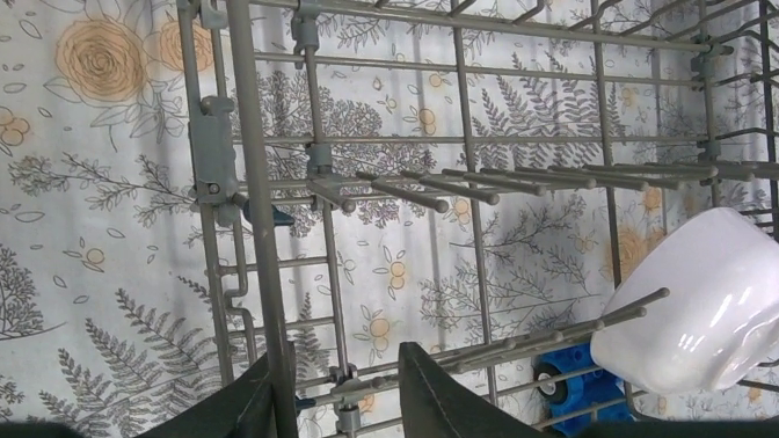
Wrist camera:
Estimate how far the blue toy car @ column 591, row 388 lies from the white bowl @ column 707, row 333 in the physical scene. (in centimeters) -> 11.2
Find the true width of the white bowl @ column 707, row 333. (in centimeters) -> 9.7
